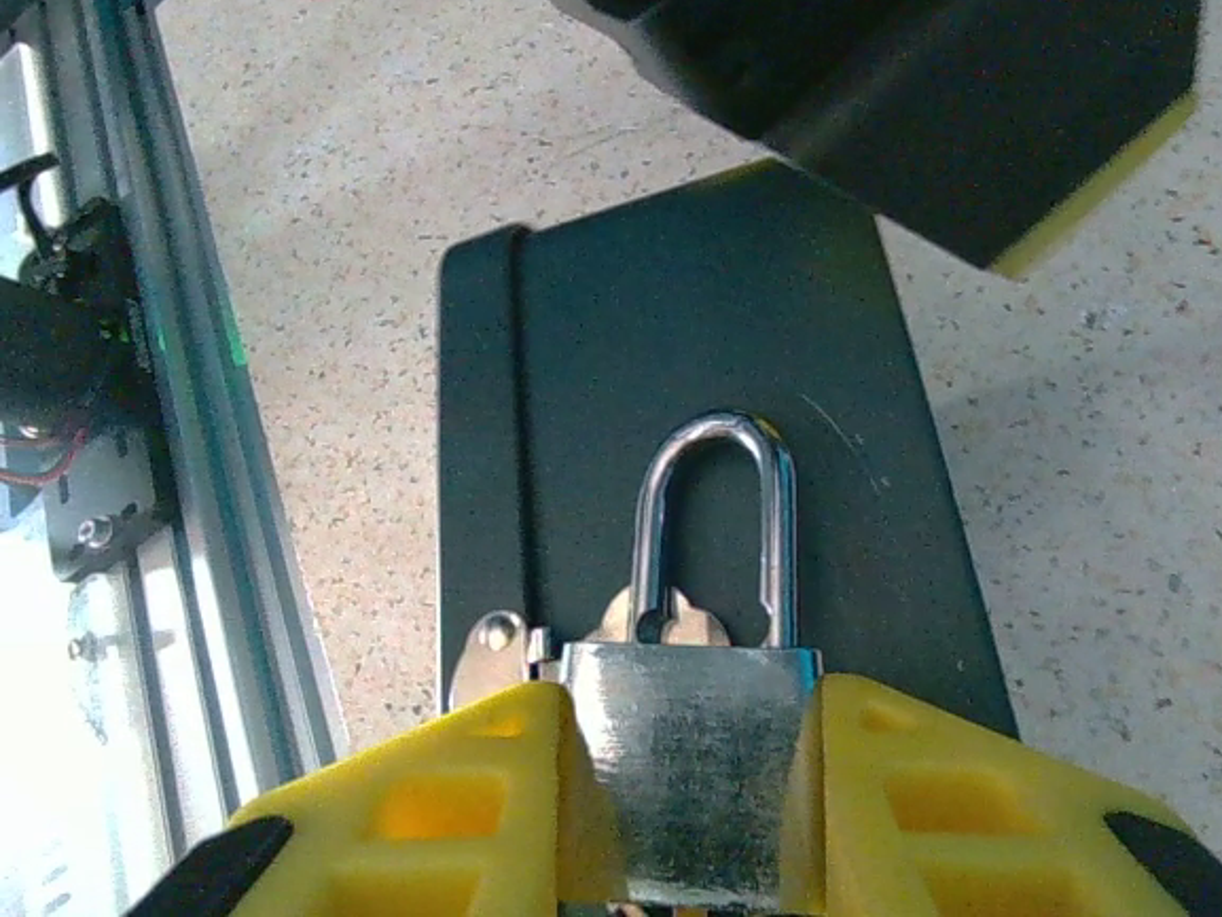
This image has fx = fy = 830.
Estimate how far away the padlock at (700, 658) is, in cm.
8.7
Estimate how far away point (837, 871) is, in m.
0.063
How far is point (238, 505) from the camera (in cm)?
34.9
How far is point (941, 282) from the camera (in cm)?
24.9
